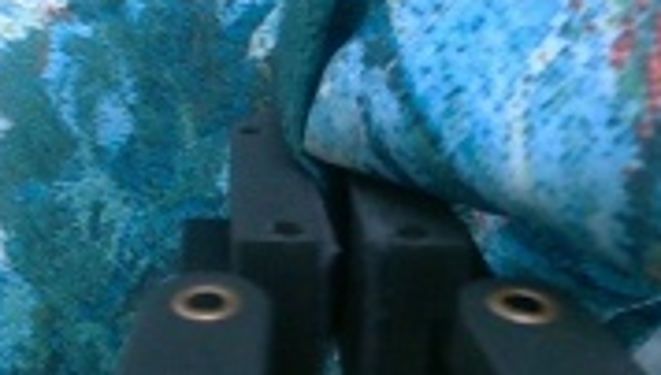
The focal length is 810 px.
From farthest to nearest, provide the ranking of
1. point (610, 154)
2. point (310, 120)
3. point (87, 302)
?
point (87, 302) → point (310, 120) → point (610, 154)

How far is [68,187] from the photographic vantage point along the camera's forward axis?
125mm

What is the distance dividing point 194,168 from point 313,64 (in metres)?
0.037

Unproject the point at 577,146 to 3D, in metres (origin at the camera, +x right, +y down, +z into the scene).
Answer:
(0.020, -0.003, 0.068)

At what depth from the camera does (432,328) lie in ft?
0.267

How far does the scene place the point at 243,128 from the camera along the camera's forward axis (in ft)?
0.390

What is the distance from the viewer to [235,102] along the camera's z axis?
0.134m

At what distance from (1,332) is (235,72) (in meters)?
0.057

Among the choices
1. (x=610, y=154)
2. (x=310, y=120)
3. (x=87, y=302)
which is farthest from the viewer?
(x=87, y=302)

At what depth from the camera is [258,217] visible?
87 mm

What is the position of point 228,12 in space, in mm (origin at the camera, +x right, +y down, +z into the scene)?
(-19, -32, 143)

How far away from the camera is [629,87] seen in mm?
65

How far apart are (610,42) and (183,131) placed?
0.246ft

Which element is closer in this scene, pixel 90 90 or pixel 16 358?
pixel 16 358

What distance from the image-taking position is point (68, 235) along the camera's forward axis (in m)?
0.124

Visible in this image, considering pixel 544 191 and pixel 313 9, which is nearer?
pixel 544 191

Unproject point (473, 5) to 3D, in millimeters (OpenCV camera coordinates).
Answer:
(13, -17, 76)

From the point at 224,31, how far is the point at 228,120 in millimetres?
18

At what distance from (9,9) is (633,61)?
0.339ft

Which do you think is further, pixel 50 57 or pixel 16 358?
pixel 50 57

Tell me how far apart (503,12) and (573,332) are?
2.9cm

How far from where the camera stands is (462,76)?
76 mm

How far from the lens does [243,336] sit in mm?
70
